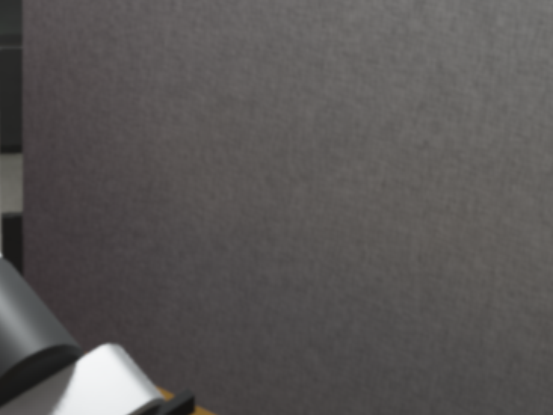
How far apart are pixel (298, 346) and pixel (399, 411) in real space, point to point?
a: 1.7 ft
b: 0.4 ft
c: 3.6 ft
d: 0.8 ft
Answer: b
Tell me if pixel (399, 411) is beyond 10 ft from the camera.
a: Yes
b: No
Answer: b
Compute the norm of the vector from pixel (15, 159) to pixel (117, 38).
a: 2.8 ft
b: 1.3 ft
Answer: a
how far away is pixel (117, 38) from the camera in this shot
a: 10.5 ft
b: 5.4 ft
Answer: b
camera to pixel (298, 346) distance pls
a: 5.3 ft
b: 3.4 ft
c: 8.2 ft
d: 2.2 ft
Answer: a
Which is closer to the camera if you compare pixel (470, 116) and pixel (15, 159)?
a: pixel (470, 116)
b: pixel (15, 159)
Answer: a
